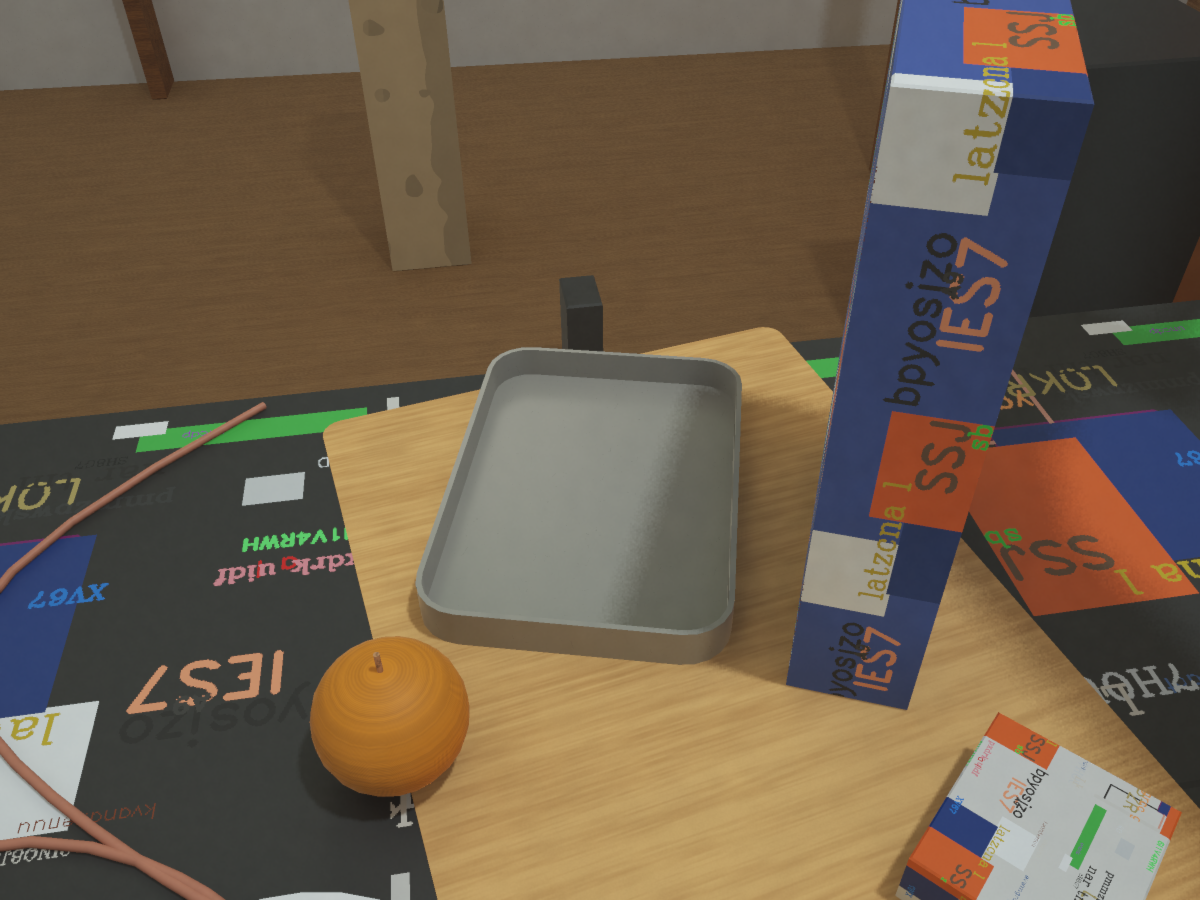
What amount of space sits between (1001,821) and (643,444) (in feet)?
0.925

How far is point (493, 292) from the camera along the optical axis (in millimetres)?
2474

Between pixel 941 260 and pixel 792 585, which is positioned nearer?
pixel 941 260

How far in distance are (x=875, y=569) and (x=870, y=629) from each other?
1.42 inches

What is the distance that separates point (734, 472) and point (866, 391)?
195mm

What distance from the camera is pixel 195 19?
3389 mm

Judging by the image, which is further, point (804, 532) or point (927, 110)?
point (804, 532)

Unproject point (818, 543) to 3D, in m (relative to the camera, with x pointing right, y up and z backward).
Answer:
(0.086, -0.037, -0.409)

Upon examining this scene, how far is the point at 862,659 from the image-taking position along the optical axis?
1.462 ft

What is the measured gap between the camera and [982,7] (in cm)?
33.7

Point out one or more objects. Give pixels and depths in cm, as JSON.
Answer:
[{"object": "tray", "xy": [591, 509], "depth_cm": 55.5}]

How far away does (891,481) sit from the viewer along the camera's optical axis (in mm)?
379

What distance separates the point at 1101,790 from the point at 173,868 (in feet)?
1.192

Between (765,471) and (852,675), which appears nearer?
(852,675)

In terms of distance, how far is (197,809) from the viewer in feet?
1.404

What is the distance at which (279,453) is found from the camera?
1.964 ft

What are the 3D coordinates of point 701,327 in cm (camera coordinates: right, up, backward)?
(23.1, 27.9, -235.2)

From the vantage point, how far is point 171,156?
3064mm
